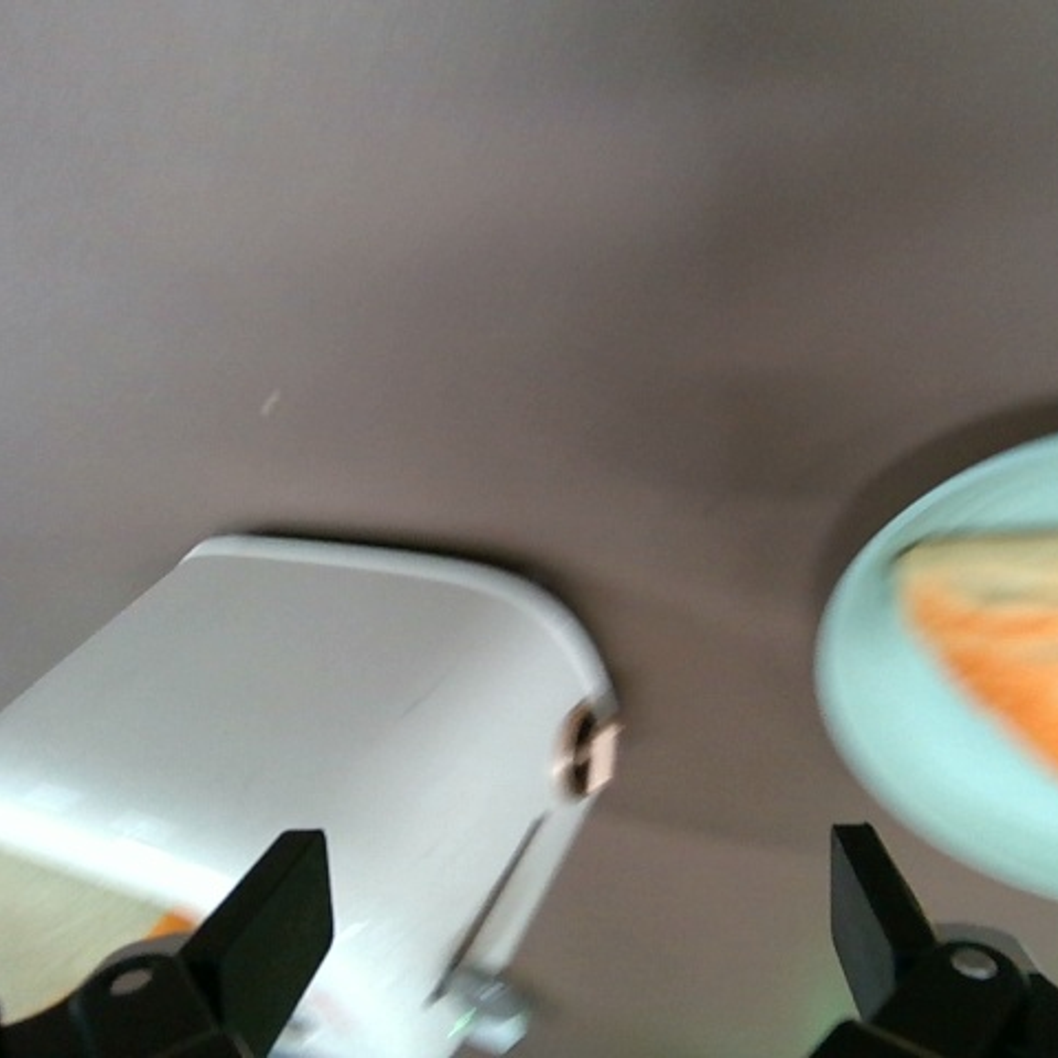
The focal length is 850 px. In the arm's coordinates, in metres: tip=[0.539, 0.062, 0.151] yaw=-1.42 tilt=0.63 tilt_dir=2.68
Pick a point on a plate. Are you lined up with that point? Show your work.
Plate: pixel (898, 730)
Spot straight below the gripper: (801, 421)
Offset right in the picture ≈ 0.051 m
Offset up in the picture ≈ -0.117 m
Picture right, in the arm's axes = (cos(yaw), sin(yaw)) = (cos(-1.42), sin(-1.42)) = (0.150, -0.989)
Picture up, in the arm's axes = (-sin(yaw), cos(yaw)) = (0.989, 0.150)
Move = offset right × picture right + offset up × picture up = 0.051 × (0.150, -0.989) + (-0.117) × (0.989, 0.150) = (-0.108, -0.068) m
Goal = tip + move = (0.539, 0.062) + (-0.108, -0.068) = (0.431, -0.006) m
Distance to move = √((-0.108)² + (-0.068)²) = 0.128 m
Lined up (within 0.02 m)? 0.128 ≥ 0.02, so no
